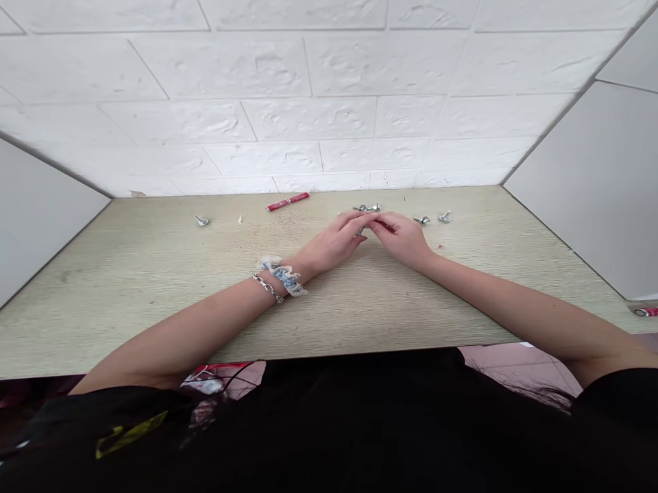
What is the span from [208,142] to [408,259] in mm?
420

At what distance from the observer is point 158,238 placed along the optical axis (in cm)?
42.8

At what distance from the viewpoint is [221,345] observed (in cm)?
25.7

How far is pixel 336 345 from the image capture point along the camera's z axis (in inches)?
10.18

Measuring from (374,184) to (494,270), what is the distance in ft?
1.068

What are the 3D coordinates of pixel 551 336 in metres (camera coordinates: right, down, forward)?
(0.231, 0.123, 0.200)

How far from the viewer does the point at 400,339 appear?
0.254 m

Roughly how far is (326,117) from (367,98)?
7.0 centimetres

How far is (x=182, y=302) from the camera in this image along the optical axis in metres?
0.328

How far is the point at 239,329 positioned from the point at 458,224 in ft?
1.366

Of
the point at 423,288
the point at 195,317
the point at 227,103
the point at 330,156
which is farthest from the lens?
the point at 330,156

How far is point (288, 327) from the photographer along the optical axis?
281mm

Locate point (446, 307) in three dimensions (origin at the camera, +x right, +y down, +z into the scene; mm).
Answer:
(160, 109, 277)

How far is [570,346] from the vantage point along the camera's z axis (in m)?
0.190

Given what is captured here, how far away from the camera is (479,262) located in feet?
1.073

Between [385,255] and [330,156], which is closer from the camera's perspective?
[385,255]

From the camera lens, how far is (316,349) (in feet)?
0.846

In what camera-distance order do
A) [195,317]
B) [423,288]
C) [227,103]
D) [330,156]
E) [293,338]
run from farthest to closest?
[330,156], [227,103], [423,288], [293,338], [195,317]

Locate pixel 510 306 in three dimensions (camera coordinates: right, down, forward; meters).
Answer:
(0.207, 0.090, 0.225)

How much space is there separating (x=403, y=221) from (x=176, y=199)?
49.7 cm

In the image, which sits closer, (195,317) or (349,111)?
(195,317)

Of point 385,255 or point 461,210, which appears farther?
point 461,210

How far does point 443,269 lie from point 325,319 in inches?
6.90
